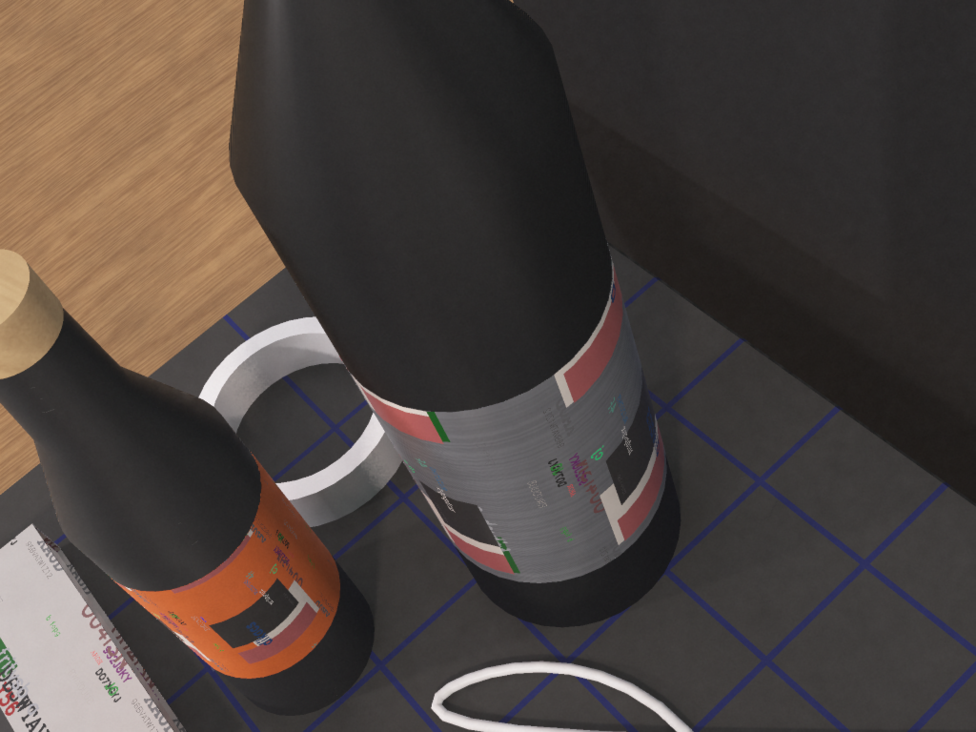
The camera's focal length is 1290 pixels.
Input: Kindly provide the distance between the bottle at pixel (179, 510) and point (343, 676). Give it in centimetres.
Output: From the bottle at pixel (179, 510) to point (343, 676) it is 13.5 cm.
Input: I want the one farther from the camera, the bottle at pixel (179, 510) or point (71, 569).
Output: Of the bottle at pixel (179, 510) and point (71, 569), the one with the larger depth is point (71, 569).
Input: Depth estimate for point (343, 676), please. Give it in centimetres.
Output: From the viewpoint of this photo, point (343, 676) is 48.9 cm away.
Input: In the actual world, point (475, 285) is how far from point (237, 596)? Give it in centimetres.
Output: Taking depth into account, point (475, 285) and point (237, 596) are 15.6 cm apart.
Input: Would point (475, 285) be more than 76 cm from the camera in this shot? Reply YES or NO.
Output: NO
Input: What's the distance from my viewpoint to point (237, 596)? Give it in centimetres.
Output: Point (237, 596) has a depth from the camera of 42.0 cm.
Input: Where along the depth axis is point (242, 391), counting from the camera? Give it in centimetres.
Output: From the lens, point (242, 391) is about 58.1 cm away.
